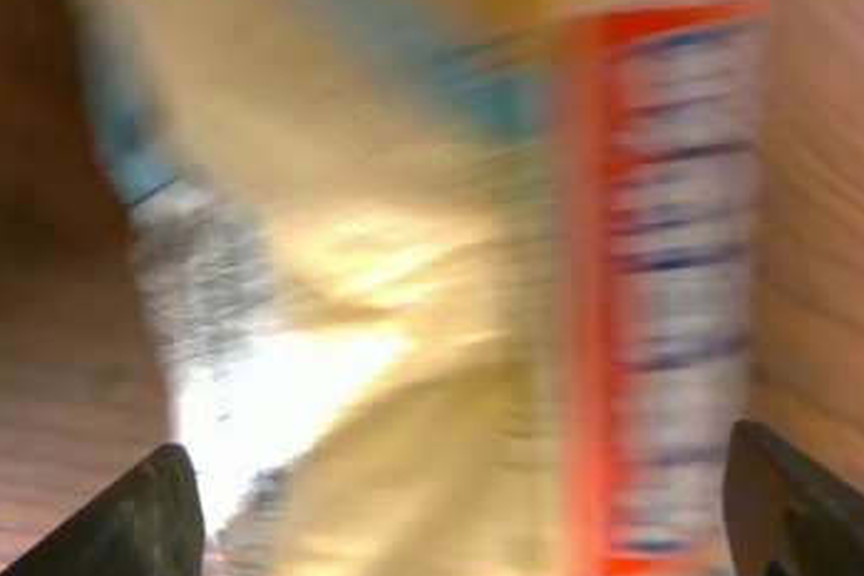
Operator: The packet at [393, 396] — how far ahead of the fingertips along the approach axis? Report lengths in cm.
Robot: Roughly 5.3 centimetres.
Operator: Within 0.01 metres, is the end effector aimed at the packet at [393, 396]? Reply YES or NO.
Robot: NO
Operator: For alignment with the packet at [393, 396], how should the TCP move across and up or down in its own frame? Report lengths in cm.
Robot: Left: 1.0 centimetres / down: 2.5 centimetres.
